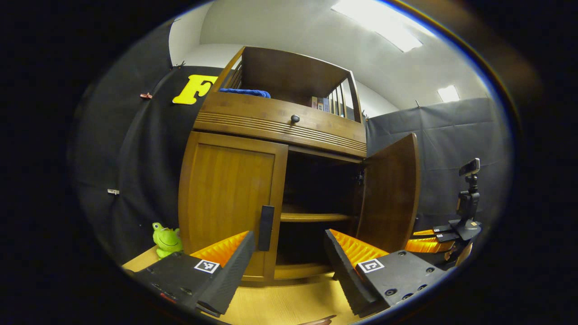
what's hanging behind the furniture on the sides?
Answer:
black fabric or sheeting
Would you say the spot at (343,119) sits under 0.21 metres away from the camera?
Answer:
No.
does the camera sit more than 1 metre from the spot at (314,133)
Answer:
No.
Looking at this photo, what's the depth of the spot at (234,222) in m? A rough figure will do.
Answer:
Around 0.33 metres.
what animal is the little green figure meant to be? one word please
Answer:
frog
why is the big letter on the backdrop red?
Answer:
it's not red, it's yellow
